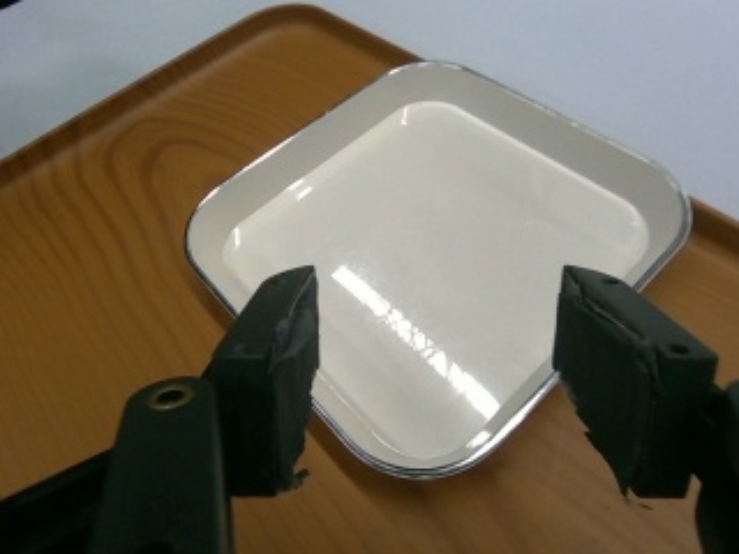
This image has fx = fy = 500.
[request] What's the camera depth reading for the brown wooden tray near (56, 231) in inches? Answer in JSON.
[reply] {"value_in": 9.6}
[request] From where this photo was taken, how far away is the spot at (130, 296) in inches? Answer in JSON.
[reply] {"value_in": 8.4}
[request] In this picture, how far from the camera is the square white dish near (439, 243) in inches? Answer in JSON.
[reply] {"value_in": 7.8}
[request] Relative to the camera, is the spot at (190, 204) farther off than the spot at (257, 437)? Answer in JSON.
[reply] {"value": true}
[request] Estimate the camera's range to the spot at (125, 388). Use inches. Answer in JSON.
[reply] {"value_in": 7.5}
[request] Next: the spot at (439, 171) or the spot at (303, 331), which is closer to the camera? Answer in JSON.
[reply] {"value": "spot at (303, 331)"}
[request] Distance of the spot at (439, 171) relative to the brown wooden tray near (56, 231) in inches? Answer in JSON.
[reply] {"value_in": 7.2}
